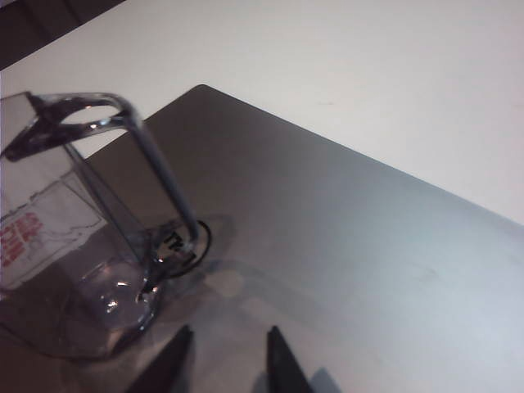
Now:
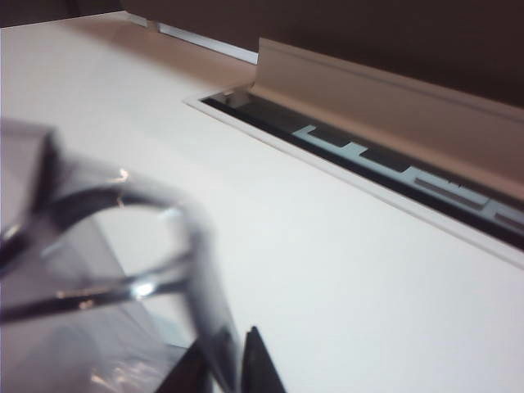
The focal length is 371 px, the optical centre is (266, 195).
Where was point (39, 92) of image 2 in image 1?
out of view
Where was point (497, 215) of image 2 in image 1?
out of view
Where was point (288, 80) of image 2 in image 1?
out of view
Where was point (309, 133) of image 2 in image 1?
out of view
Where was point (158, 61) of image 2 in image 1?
out of view
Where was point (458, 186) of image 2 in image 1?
out of view
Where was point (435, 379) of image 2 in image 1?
out of view
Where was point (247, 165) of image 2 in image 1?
out of view
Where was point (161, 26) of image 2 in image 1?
out of view
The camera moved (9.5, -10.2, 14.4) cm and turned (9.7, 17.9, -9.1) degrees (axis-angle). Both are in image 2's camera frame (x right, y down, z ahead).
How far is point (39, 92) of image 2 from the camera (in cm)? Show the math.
Match in image 1: out of view, so can't triangulate
Depth ~ 44.3 cm
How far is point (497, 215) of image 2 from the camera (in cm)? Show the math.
Match in image 1: out of view, so can't triangulate
Depth ~ 26.7 cm
